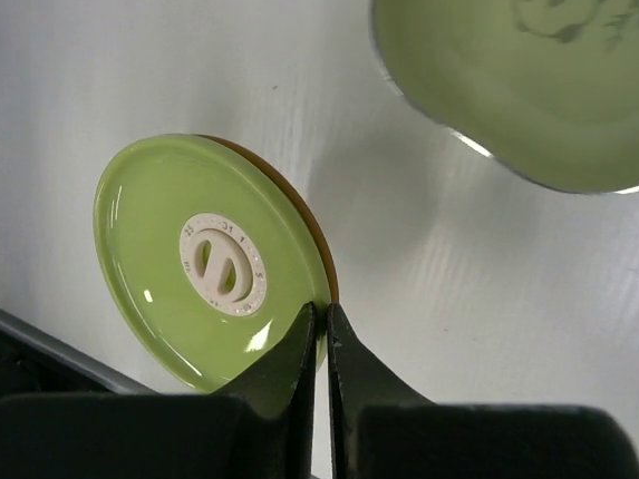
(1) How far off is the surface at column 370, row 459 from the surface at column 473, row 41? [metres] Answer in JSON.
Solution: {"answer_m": 0.205}
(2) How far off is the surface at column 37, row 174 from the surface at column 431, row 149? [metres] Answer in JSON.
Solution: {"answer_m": 0.317}
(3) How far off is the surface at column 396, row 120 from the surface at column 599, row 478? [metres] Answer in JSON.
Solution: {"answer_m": 0.208}
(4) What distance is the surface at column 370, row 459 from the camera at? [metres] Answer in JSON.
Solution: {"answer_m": 0.032}
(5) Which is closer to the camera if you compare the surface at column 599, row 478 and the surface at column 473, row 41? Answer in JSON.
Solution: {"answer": "surface at column 599, row 478"}
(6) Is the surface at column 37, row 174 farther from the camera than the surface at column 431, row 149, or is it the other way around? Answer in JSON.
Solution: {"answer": "surface at column 37, row 174"}
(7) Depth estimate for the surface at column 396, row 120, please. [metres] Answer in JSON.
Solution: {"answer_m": 0.222}
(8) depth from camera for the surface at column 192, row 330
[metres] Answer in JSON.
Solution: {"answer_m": 0.193}
